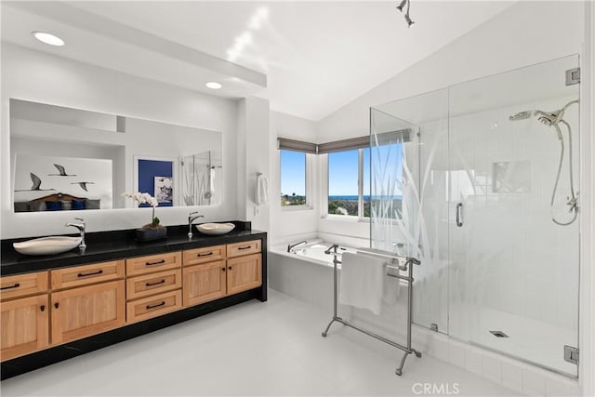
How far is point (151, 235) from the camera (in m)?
2.793
